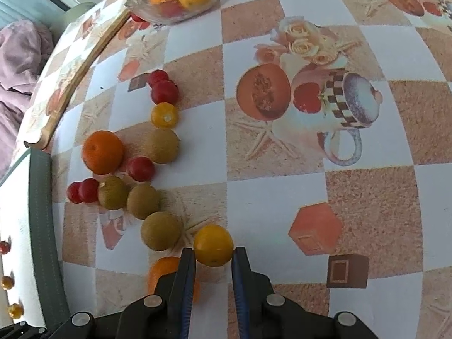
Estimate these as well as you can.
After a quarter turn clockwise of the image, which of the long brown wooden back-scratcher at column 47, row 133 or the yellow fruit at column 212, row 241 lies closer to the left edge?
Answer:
The yellow fruit
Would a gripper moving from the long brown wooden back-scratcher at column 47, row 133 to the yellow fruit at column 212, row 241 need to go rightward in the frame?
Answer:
Yes
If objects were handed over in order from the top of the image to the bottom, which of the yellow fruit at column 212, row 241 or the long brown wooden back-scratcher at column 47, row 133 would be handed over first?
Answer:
The long brown wooden back-scratcher
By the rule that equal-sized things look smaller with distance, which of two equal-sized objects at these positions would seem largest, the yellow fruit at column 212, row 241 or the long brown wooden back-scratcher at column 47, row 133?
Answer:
The yellow fruit
